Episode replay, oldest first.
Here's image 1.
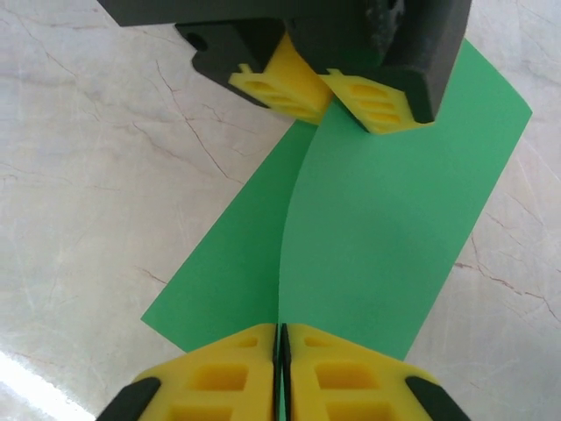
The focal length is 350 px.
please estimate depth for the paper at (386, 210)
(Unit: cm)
14.8

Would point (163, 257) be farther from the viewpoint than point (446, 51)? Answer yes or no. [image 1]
yes

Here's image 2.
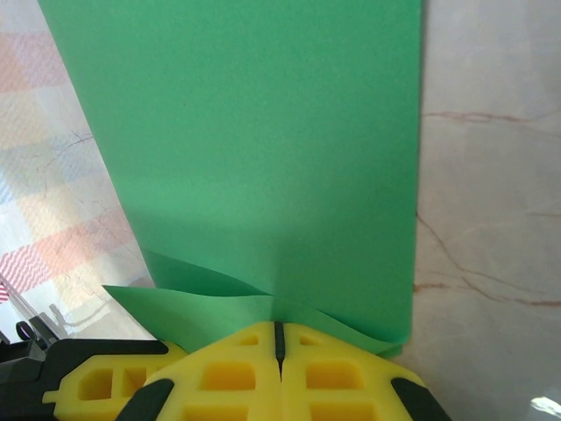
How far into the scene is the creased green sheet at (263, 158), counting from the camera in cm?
7.1

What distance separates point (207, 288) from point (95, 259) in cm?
10.2

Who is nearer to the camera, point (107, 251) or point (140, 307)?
point (140, 307)

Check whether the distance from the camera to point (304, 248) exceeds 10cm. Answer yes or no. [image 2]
no

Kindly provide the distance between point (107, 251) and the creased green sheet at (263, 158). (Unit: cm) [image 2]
12.4

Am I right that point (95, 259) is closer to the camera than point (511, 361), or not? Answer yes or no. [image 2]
no

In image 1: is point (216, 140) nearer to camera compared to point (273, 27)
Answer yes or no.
no

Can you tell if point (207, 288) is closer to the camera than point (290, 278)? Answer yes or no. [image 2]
no

